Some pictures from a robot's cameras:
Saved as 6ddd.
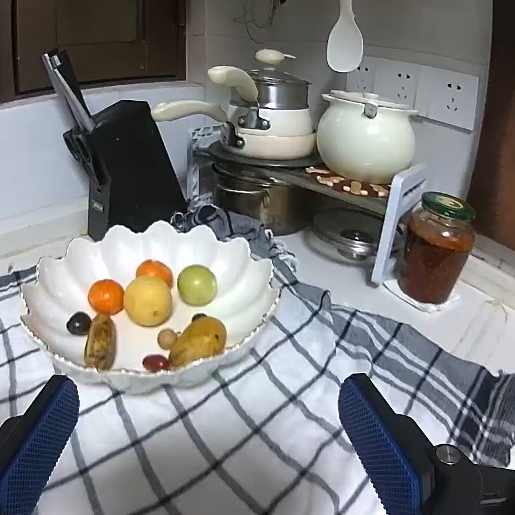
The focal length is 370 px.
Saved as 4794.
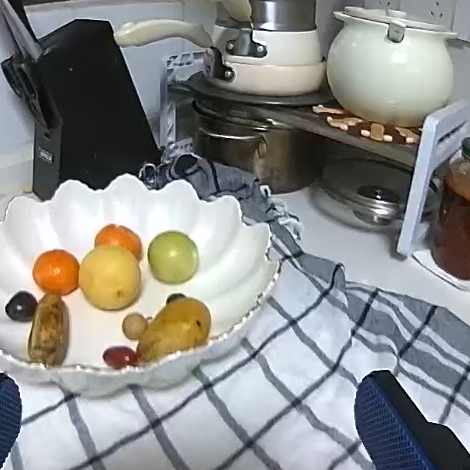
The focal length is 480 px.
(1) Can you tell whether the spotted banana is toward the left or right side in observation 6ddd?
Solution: left
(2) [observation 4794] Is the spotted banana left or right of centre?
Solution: left
